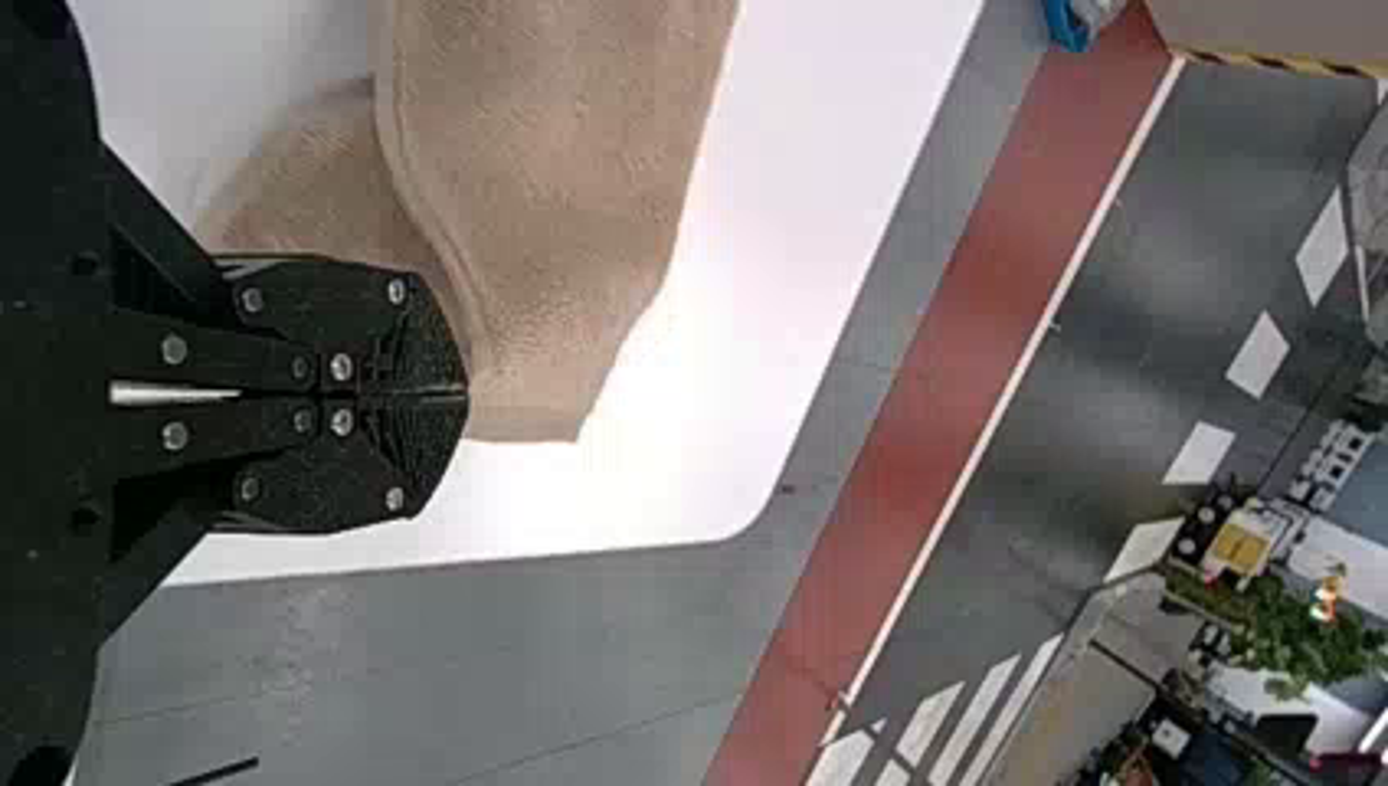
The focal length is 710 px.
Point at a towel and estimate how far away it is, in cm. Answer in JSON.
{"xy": [378, 188], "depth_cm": 27.4}
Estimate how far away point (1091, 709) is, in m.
8.06
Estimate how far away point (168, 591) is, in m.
1.08
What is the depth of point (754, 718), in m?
2.63
